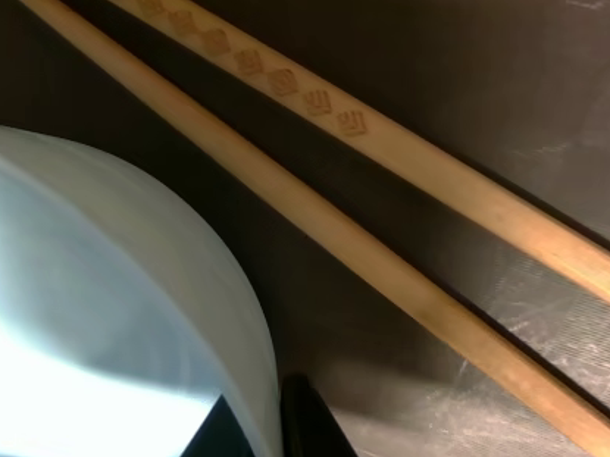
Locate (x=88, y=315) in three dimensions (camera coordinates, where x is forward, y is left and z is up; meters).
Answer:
(0.108, 0.051, -0.020)

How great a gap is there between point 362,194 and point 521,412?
0.06m

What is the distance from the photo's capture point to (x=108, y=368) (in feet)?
0.37

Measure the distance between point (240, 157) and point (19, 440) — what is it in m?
0.10

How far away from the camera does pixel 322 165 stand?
0.09 meters

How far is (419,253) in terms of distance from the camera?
0.309 ft

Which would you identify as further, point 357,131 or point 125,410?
point 125,410

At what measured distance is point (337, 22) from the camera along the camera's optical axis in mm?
87

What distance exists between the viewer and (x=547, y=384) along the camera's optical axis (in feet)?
0.31

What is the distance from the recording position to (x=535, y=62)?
0.274ft

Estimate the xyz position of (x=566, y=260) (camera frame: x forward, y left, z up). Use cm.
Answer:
(8.8, -4.6, -0.6)

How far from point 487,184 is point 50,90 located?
90 mm

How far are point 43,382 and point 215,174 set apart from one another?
0.233ft

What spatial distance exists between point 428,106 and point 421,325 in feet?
0.14

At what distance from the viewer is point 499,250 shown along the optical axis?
0.09 metres

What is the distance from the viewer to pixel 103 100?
97mm

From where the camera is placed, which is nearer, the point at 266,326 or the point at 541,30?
the point at 541,30

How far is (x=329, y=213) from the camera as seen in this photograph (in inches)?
3.61

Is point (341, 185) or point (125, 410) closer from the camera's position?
point (341, 185)

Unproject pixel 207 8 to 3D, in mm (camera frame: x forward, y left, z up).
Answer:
(89, 19, 42)

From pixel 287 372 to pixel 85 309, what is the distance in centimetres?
4.9
